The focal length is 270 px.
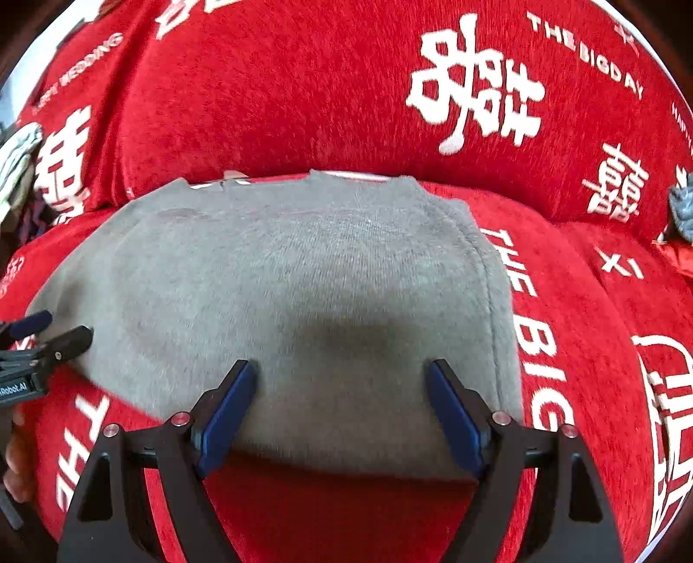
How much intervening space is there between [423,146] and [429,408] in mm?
300

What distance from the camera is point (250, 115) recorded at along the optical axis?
0.875ft

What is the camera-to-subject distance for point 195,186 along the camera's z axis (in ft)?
1.135

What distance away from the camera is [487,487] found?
0.147 ft

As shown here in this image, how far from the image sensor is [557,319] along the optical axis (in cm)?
14.7

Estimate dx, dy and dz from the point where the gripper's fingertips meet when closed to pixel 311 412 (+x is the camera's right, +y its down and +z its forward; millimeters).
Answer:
(-13, 12, -26)

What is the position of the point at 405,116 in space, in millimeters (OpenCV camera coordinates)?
(76, -209, 254)

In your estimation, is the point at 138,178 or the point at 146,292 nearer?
the point at 146,292

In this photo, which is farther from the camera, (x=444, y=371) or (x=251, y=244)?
(x=251, y=244)

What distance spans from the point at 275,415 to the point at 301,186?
252mm

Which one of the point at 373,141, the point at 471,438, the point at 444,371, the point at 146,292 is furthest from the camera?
the point at 373,141

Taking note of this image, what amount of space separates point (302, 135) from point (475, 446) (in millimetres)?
343

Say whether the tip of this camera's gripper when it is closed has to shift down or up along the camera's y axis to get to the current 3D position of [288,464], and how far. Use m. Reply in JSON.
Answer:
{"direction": "down", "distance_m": 0.033}

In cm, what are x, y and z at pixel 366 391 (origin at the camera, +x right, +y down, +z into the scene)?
(1.1, 4.1, 10.8)

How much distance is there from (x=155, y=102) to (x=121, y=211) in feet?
0.622

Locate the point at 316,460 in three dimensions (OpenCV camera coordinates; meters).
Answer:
(-0.009, 0.066, 0.092)

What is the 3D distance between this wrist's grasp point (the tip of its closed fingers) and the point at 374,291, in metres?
0.041

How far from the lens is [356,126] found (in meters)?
0.272

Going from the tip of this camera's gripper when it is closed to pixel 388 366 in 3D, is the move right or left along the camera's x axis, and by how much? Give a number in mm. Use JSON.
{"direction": "right", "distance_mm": 20}

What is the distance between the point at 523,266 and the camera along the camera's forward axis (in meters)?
0.189

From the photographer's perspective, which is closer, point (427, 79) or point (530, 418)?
point (530, 418)

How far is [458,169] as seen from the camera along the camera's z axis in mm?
300

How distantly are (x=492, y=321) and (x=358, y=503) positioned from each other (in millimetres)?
103

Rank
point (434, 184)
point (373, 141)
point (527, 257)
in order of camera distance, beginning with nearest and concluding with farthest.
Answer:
point (527, 257) → point (373, 141) → point (434, 184)

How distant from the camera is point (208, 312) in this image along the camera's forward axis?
0.434 feet

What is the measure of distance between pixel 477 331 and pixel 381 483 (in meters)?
0.082

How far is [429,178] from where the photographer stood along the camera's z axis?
32.5 centimetres
